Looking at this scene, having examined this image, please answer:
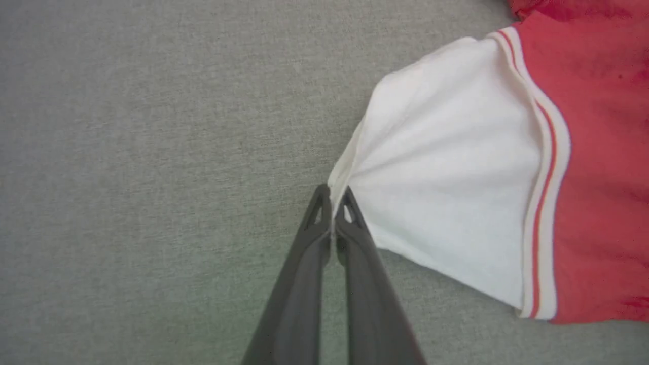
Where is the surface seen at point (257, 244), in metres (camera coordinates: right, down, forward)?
(-0.033, 0.036, 0.125)

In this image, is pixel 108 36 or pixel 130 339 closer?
pixel 130 339

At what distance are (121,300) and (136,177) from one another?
6.4 cm

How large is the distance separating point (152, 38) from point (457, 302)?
0.775ft

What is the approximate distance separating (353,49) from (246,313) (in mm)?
157

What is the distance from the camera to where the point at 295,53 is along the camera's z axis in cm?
14.9

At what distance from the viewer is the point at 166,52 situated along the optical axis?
15.2 centimetres

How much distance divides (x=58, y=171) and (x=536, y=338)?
0.908 feet

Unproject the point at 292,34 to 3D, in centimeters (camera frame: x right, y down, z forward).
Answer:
(-2.0, -8.6, 15.2)

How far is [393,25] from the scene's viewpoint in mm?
153

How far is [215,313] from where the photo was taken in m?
0.119

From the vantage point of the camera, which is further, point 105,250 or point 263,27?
point 263,27

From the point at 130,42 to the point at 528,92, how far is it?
0.244 meters

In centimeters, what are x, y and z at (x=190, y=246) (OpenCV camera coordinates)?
(-6.8, 3.7, 12.5)

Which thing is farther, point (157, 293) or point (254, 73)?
point (254, 73)

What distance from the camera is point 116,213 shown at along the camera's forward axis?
0.129 meters

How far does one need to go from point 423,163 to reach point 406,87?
0.040m

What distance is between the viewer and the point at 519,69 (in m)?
0.136

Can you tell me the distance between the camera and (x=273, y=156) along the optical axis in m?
0.134

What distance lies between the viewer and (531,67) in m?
0.138

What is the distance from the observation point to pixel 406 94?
12.4 centimetres
